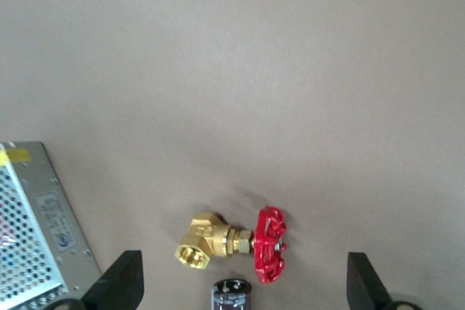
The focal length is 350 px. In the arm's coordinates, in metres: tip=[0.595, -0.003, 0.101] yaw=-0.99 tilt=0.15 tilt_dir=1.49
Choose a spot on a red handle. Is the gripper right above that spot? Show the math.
Red handle: at (270, 229)
Going straight down, the gripper lands at: (261, 236)
Gap right in the picture ≈ 0.005 m
Gap up in the picture ≈ 0.002 m
Picture right, in the arm's axes = (cos(yaw), sin(yaw)) = (cos(-0.99), sin(-0.99)) = (0.549, -0.836)
Picture up, in the arm's axes = (-sin(yaw), cos(yaw)) = (0.836, 0.549)
Move = gap right · picture right + gap up · picture up = 0.005 · (0.549, -0.836) + 0.002 · (0.836, 0.549) = (0.004, -0.003) m
Target = tip + move = (0.595, -0.003) + (0.004, -0.003) = (0.599, -0.006) m
Distance to move = √(0.004² + (-0.003)²) = 0.005 m
Lined up (within 0.02 m)? 0.005 < 0.02, so yes
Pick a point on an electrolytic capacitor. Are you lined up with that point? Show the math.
Electrolytic capacitor: at (231, 292)
Going straight down, the gripper lands at: (261, 236)
Gap right in the picture ≈ -0.028 m
Gap up in the picture ≈ -0.050 m
Picture right, in the arm's axes = (cos(yaw), sin(yaw)) = (cos(-0.99), sin(-0.99)) = (0.549, -0.836)
Picture up, in the arm's axes = (-sin(yaw), cos(yaw)) = (0.836, 0.549)
Move = gap right · picture right + gap up · picture up = -0.028 · (0.549, -0.836) + (-0.050) · (0.836, 0.549) = (-0.057, -0.004) m
Target = tip + move = (0.595, -0.003) + (-0.057, -0.004) = (0.538, -0.007) m
Distance to move = √((-0.057)² + (-0.004)²) = 0.057 m
Lined up (within 0.02 m)? 0.057 ≥ 0.02, so no
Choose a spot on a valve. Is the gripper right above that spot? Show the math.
Valve: at (211, 238)
Going straight down, the gripper lands at: (261, 236)
Gap right in the picture ≈ -0.038 m
Gap up in the picture ≈ -0.006 m
Picture right, in the arm's axes = (cos(yaw), sin(yaw)) = (cos(-0.99), sin(-0.99)) = (0.549, -0.836)
Picture up, in the arm's axes = (-sin(yaw), cos(yaw)) = (0.836, 0.549)
Move = gap right · picture right + gap up · picture up = -0.038 · (0.549, -0.836) + (-0.006) · (0.836, 0.549) = (-0.026, 0.028) m
Target = tip + move = (0.595, -0.003) + (-0.026, 0.028) = (0.569, 0.025) m
Distance to move = √((-0.026)² + 0.028²) = 0.038 m
Lined up (within 0.02 m)? 0.038 ≥ 0.02, so no
